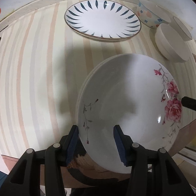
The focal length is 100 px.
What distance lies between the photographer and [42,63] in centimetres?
15.9

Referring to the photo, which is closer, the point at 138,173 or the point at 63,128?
the point at 138,173

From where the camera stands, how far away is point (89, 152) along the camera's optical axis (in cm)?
10.2

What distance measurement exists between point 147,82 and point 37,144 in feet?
0.778

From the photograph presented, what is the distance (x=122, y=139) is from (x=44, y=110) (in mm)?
142

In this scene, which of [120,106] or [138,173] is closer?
[138,173]

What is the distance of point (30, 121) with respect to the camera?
0.489 ft

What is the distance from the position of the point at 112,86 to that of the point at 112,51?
8.7cm

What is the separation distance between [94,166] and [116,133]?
4.56 inches

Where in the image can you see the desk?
[33, 75]

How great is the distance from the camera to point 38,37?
0.531ft

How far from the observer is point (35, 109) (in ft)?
0.497

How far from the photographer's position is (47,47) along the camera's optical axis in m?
0.162

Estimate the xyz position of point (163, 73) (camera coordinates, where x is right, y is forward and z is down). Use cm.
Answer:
(10.6, 12.4, -4.1)

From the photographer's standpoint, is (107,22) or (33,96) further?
(107,22)

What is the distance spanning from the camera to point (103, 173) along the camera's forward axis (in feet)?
0.492

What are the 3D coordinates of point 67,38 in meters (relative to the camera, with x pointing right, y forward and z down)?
(-0.065, 0.167, -0.130)

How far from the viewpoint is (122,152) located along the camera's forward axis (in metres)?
0.069
